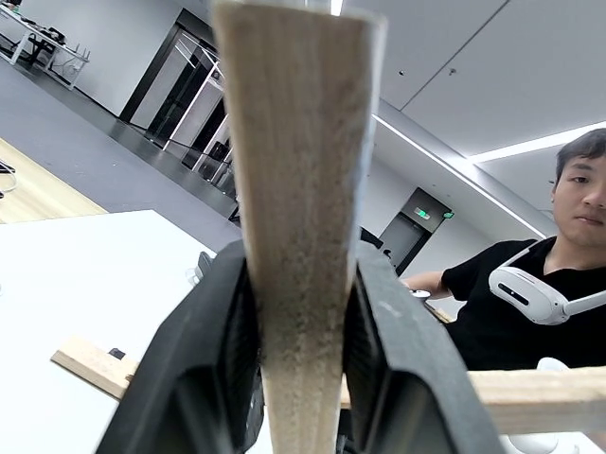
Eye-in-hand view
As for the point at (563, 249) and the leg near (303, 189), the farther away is the point at (563, 249).
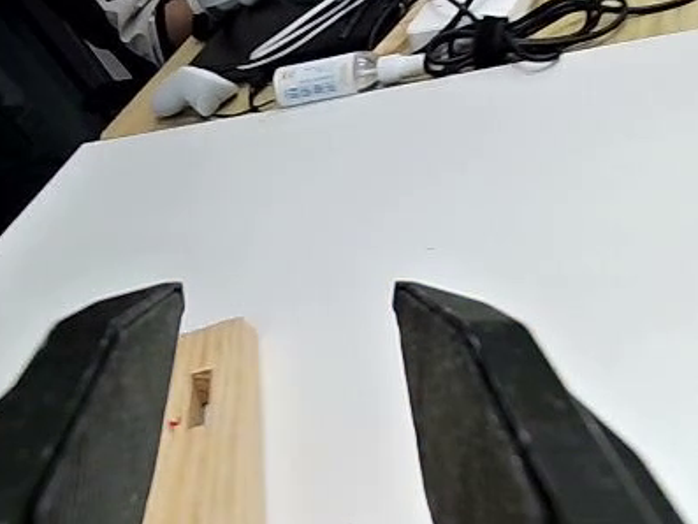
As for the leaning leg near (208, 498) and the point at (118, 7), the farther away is the point at (118, 7).
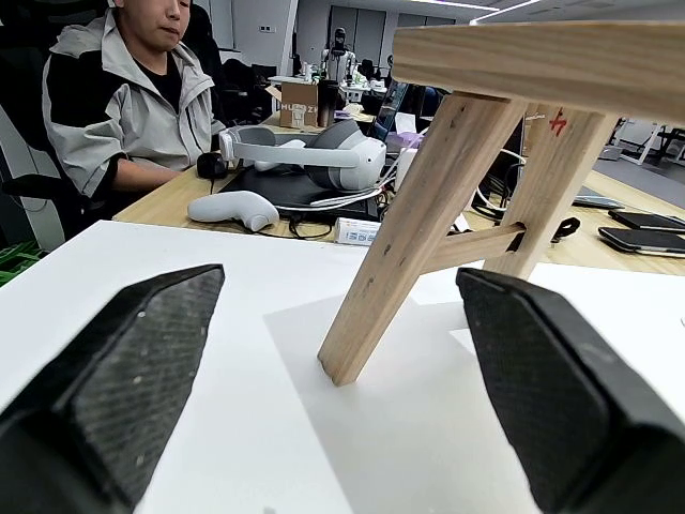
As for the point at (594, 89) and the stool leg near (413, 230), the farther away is the stool leg near (413, 230).
